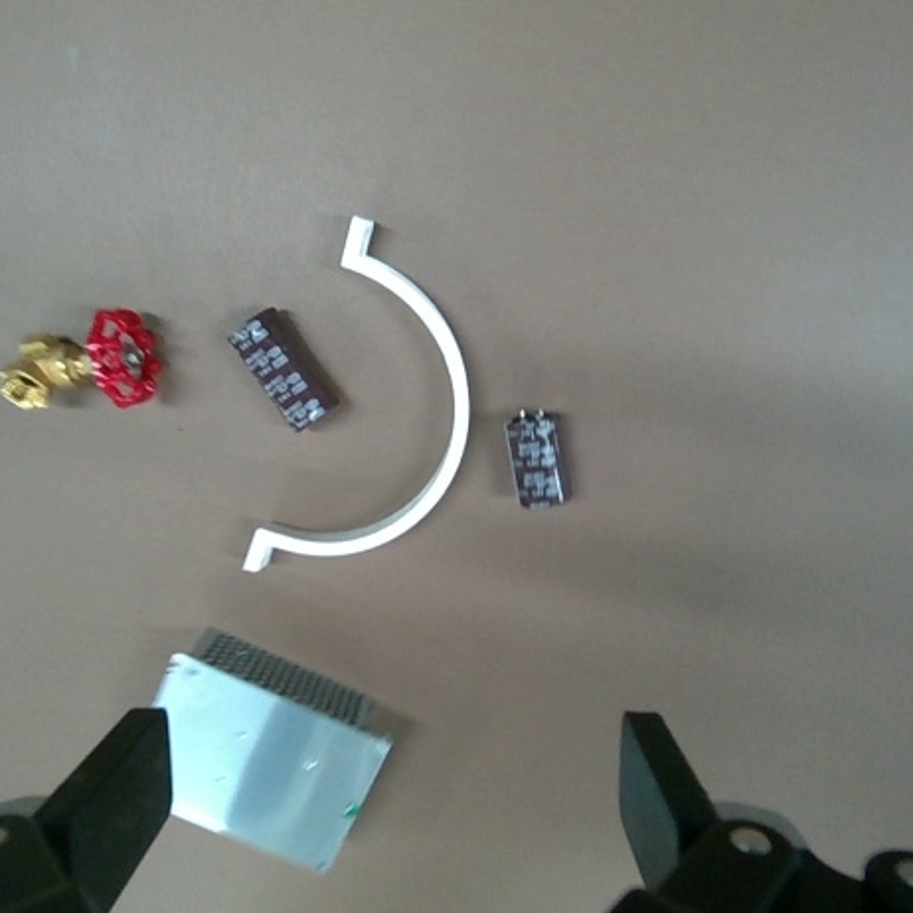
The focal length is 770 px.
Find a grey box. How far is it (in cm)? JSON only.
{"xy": [277, 777], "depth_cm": 43.5}
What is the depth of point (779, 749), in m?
0.459
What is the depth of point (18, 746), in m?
0.477
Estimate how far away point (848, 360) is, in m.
0.406
